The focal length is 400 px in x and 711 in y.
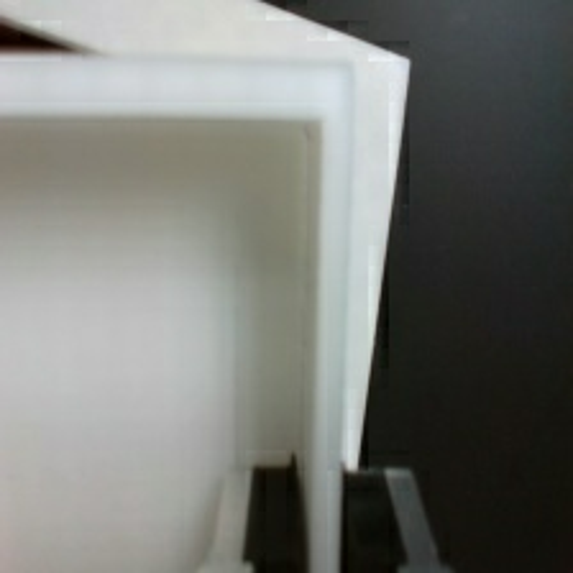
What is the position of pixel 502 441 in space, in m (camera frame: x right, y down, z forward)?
(0.098, 0.041, 0.187)

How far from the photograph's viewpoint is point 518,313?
0.598 feet

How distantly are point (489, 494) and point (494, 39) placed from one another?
115 mm

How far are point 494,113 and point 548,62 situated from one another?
0.026m

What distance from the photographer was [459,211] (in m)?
0.178

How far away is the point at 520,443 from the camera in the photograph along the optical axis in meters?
0.188

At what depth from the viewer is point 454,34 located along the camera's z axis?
171 millimetres

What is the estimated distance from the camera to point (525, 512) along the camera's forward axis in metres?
0.190

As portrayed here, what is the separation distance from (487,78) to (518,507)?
0.112 meters

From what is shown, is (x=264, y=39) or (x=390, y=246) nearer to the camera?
(x=264, y=39)

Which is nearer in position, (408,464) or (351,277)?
(351,277)

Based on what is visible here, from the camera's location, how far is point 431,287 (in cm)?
18.0

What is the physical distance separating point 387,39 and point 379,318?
0.067 meters

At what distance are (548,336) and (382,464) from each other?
8.2cm

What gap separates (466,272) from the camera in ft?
0.591

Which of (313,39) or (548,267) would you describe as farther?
(548,267)

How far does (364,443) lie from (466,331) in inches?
2.13

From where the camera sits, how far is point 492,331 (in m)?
0.183

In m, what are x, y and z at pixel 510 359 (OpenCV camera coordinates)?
(0.100, 0.020, 0.184)

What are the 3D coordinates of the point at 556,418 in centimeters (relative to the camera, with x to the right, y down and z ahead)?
(12.3, 3.5, 18.7)

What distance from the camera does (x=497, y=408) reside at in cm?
18.6
